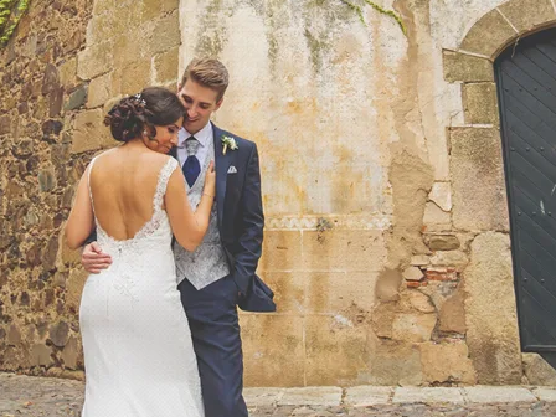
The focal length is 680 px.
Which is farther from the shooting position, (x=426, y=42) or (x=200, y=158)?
(x=426, y=42)

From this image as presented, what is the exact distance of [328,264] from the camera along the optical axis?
15.2 feet

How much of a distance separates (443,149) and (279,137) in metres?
1.13

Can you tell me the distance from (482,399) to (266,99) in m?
2.41

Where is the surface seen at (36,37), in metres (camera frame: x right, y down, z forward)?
(-2.33, -1.65, 6.37)

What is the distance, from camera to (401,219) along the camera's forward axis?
4.69 m

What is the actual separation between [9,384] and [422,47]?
3.89 metres

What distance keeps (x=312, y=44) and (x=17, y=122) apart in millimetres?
3064

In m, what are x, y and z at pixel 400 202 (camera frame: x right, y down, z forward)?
(0.82, -0.04, 4.72)

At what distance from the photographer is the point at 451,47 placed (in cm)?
499

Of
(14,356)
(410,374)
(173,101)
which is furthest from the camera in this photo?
(14,356)

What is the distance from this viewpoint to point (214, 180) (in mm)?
2043

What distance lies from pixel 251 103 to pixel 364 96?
0.80 m

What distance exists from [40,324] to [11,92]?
243cm

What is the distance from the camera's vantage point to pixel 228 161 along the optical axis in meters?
2.16

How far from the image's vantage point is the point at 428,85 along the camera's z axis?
193 inches

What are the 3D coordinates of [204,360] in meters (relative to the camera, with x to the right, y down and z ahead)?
(-0.21, 0.42, 1.89)

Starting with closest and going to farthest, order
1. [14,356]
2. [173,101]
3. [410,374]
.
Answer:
[173,101] < [410,374] < [14,356]

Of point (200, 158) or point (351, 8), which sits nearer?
point (200, 158)

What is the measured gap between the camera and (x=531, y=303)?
482 cm

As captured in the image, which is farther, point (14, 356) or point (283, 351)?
point (14, 356)

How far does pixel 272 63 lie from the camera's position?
4.93 meters

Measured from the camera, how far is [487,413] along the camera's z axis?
3.61 m
